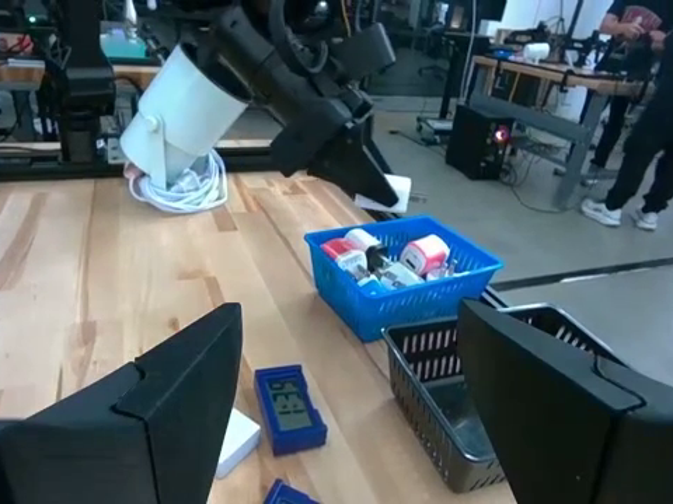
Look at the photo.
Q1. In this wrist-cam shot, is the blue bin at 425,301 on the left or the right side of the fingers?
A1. right

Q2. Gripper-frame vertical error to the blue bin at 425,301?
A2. down by 0.117 metres

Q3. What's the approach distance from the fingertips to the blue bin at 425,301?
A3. ~0.247 metres

